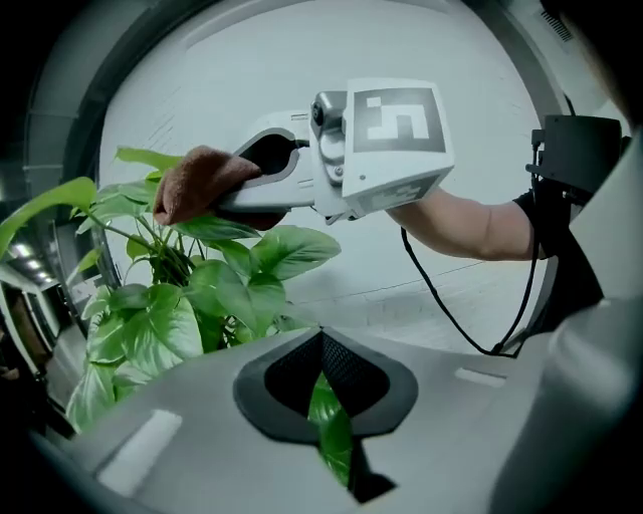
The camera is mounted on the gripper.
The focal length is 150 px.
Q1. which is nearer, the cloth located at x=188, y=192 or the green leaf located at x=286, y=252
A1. the cloth

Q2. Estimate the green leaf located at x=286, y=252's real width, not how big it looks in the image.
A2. 6.4 in

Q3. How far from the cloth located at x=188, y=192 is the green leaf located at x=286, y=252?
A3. 8.5 in

